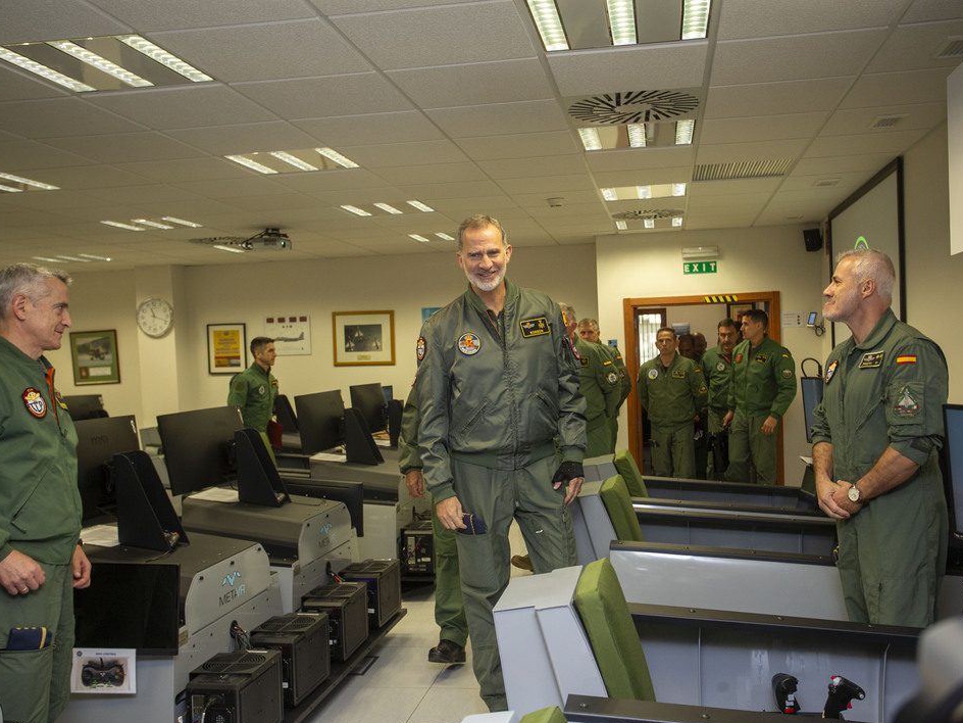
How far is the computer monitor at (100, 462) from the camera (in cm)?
265.8
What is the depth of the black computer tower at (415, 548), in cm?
446.5
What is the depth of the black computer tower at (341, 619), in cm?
318.2
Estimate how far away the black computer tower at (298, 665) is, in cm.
279.5
